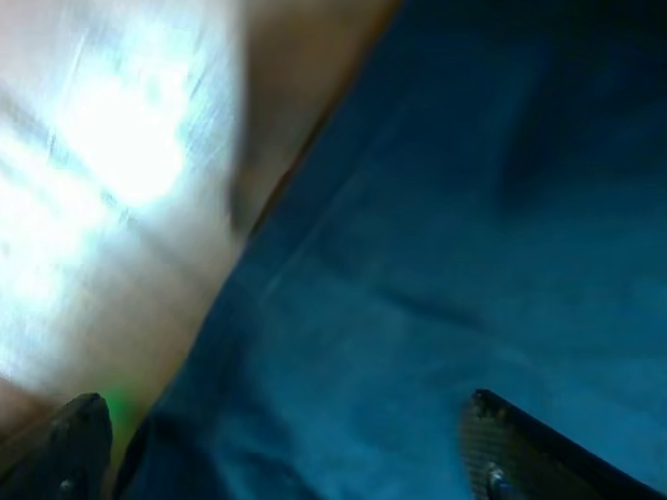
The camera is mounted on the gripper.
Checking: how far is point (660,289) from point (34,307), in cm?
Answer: 19.9 centimetres.
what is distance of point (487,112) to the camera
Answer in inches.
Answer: 5.0 inches.
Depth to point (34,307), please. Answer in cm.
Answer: 14.9 centimetres.
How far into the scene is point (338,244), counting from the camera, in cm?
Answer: 14.4 centimetres.
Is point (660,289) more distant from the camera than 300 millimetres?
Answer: No.
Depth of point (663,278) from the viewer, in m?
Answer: 0.154 metres.
